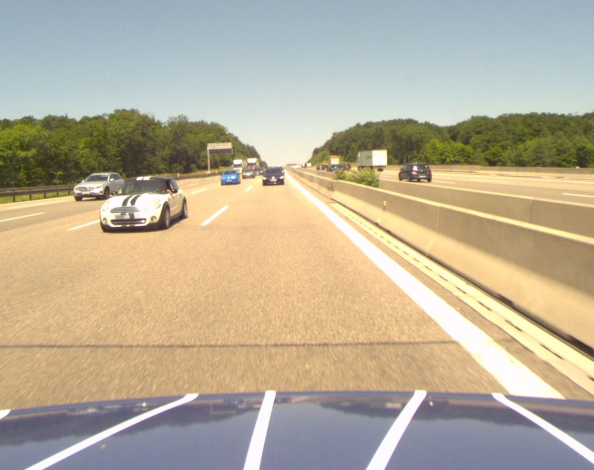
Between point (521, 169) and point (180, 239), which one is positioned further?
point (521, 169)

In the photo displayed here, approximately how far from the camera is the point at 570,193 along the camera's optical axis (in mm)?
20142

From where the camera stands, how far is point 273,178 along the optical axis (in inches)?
1384

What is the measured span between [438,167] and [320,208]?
17577 millimetres

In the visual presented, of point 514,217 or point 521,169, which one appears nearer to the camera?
point 514,217

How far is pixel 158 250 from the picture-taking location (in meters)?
9.17

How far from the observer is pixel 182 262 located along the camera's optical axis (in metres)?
8.04

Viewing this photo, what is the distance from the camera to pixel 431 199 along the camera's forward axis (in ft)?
40.9

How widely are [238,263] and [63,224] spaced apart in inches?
358

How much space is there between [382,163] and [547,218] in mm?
74485

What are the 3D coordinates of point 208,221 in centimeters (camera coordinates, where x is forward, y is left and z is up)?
(1368, 281, 45)

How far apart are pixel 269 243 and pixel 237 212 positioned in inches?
271

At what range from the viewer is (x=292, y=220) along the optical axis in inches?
497

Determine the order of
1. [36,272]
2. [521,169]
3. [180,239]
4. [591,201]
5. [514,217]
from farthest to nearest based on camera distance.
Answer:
1. [521,169]
2. [591,201]
3. [180,239]
4. [514,217]
5. [36,272]

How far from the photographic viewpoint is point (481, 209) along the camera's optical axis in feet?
31.1

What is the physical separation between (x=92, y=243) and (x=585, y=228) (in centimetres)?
949

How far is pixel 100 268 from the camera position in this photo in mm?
7545

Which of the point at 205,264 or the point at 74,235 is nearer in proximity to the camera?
the point at 205,264

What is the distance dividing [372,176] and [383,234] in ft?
30.1

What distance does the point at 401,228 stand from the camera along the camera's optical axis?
903 cm

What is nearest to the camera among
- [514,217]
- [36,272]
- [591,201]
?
[36,272]

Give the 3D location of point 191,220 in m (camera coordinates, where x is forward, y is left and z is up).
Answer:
(14.08, 3.43, 0.48)

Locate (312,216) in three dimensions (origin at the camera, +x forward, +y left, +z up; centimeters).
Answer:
(1336, -39, 59)
